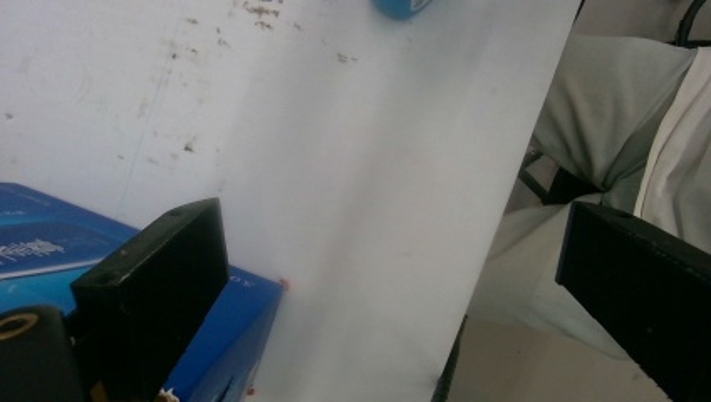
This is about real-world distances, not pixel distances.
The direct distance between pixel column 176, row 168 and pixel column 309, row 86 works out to 12.8 centimeters.
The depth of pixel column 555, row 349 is 98.4 centimeters.
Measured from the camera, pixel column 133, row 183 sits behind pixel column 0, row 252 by 11.4 centimeters.
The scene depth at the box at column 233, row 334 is 19.9 centimeters.
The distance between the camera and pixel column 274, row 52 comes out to 29.2 centimeters.
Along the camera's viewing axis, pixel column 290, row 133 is 29.3 centimeters out.
